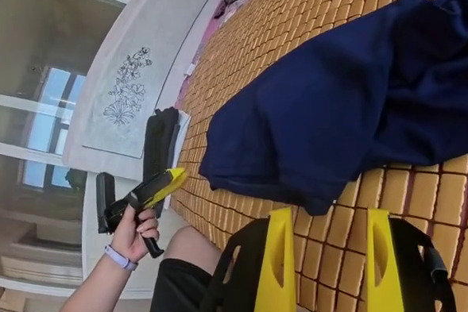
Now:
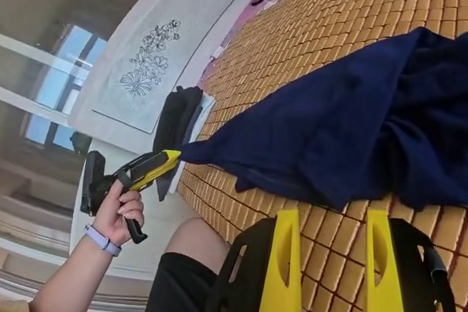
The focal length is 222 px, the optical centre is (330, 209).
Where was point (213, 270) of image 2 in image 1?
[208, 271]
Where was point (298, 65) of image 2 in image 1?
[250, 71]
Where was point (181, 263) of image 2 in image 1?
[178, 267]
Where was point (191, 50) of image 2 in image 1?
[165, 72]
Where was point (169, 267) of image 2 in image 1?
[168, 272]
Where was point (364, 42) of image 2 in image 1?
[300, 37]
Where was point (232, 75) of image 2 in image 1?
[202, 89]
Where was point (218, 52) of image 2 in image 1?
[190, 70]
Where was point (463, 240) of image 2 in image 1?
[386, 201]
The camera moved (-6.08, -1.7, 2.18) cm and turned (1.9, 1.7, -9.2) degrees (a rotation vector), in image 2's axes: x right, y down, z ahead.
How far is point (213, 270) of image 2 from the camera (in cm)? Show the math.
Match in image 1: (208, 271)
Lens distortion: too large to triangulate
Estimated depth ≈ 32.5 cm
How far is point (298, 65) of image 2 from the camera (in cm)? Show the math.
Match in image 1: (250, 71)
Lens distortion: too large to triangulate
Estimated depth ≈ 33.7 cm
